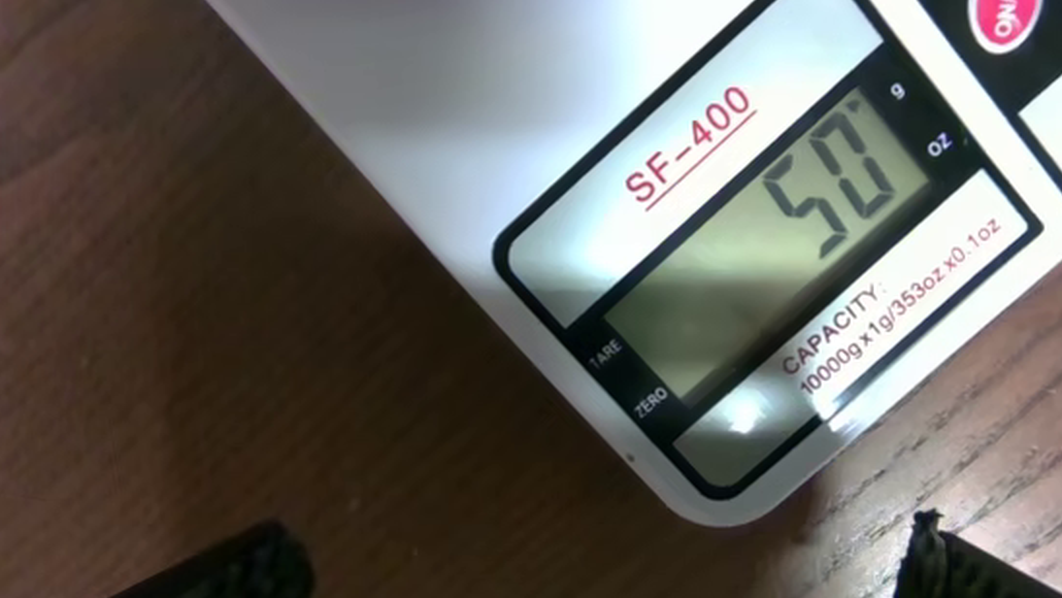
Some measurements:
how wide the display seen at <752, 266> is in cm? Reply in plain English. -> Approximately 2.0 cm.
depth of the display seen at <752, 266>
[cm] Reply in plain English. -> Maybe 9.8 cm.
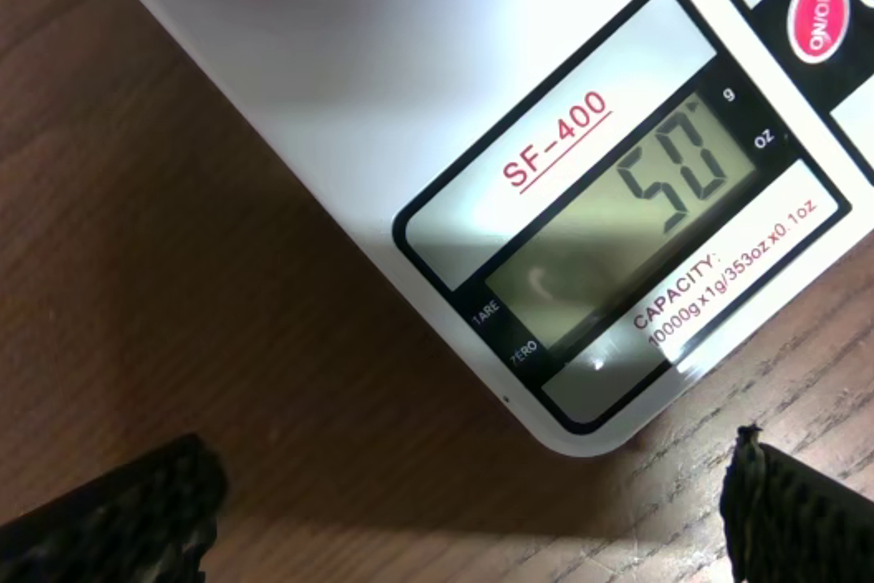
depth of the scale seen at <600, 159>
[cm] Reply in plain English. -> Maybe 9.8 cm.
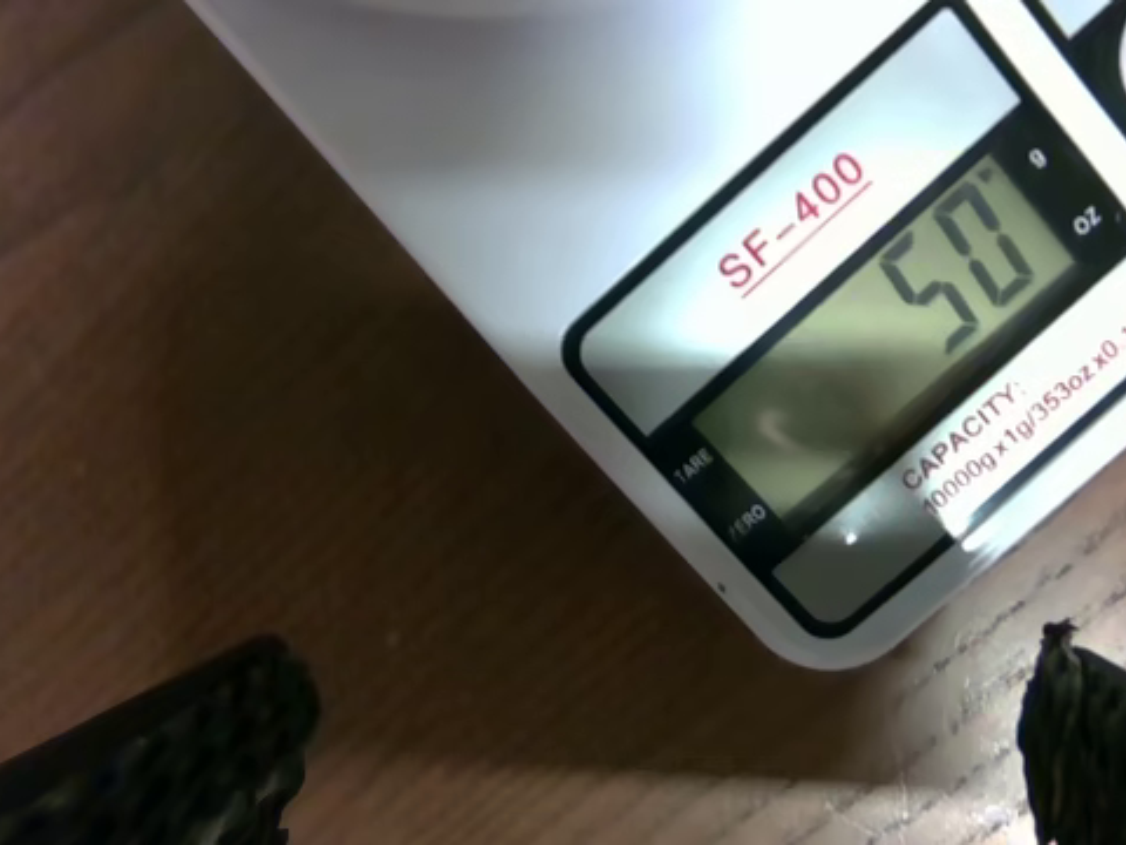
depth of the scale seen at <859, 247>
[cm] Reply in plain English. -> Maybe 9.9 cm.
